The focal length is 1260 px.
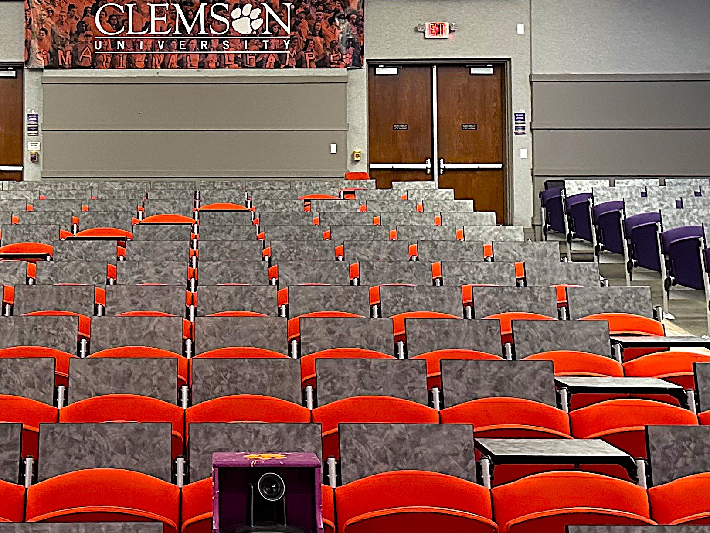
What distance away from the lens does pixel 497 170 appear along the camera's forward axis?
1821 centimetres

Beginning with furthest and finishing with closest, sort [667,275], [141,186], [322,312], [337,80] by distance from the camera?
[337,80] → [141,186] → [667,275] → [322,312]

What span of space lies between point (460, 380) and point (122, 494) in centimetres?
213

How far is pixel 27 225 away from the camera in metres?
11.3

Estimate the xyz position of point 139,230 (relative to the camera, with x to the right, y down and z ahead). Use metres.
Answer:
(-1.74, -0.29, 10.07)

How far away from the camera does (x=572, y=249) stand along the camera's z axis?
1471 centimetres

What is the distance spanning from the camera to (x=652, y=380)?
5.97 metres

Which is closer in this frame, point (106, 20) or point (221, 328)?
point (221, 328)

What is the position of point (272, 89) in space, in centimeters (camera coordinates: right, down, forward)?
(-115, -245, 1738)

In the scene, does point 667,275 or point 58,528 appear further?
point 667,275

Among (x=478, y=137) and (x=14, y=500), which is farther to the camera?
(x=478, y=137)

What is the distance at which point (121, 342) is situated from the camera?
6.53 metres

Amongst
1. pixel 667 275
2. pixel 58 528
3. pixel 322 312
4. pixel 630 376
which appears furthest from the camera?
pixel 667 275

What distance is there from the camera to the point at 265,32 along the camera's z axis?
17.3 metres

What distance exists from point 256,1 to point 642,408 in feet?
42.0

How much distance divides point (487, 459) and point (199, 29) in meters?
13.5

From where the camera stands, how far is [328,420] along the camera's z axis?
526 cm

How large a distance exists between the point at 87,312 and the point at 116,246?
236 cm

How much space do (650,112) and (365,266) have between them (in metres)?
9.96

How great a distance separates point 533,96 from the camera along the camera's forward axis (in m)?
18.0

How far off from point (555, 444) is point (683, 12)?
14755mm

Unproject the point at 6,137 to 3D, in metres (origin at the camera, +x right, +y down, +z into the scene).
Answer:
(-4.88, -1.79, 17.16)

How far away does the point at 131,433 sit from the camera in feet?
14.6
